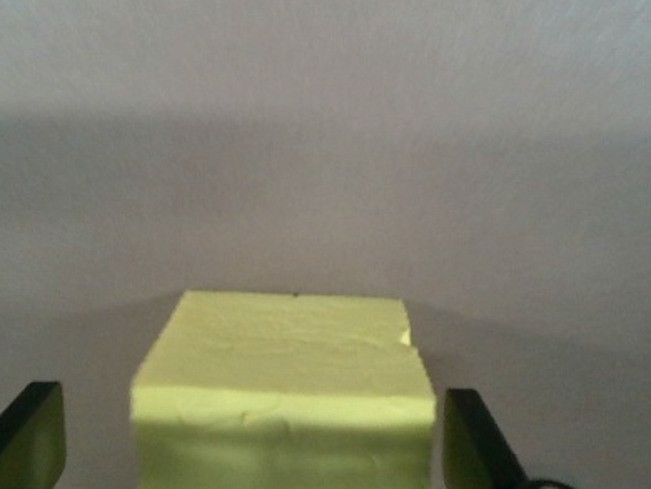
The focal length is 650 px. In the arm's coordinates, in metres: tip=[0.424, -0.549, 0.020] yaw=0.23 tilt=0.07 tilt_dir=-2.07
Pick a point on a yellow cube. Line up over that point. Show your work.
Yellow cube: at (284, 431)
Where the gripper would land: (255, 421)
Offset right in the picture ≈ 0.010 m
Offset up in the picture ≈ 0.015 m
Picture right, in the arm's axes = (cos(yaw), sin(yaw)) = (cos(0.23), sin(0.23)) = (0.974, 0.228)
Picture up, in the arm's axes = (-sin(yaw), cos(yaw)) = (-0.228, 0.974)
Move = offset right * picture right + offset up * picture up = 0.010 * (0.974, 0.228) + 0.015 * (-0.228, 0.974) = (0.006, 0.017) m
Goal = tip + move = (0.424, -0.549) + (0.006, 0.017) = (0.430, -0.532) m
Length of the move = sqrt(0.006^2 + 0.017^2) = 0.018 m
Lined up already (within 0.02 m)? 0.018 < 0.02, so yes
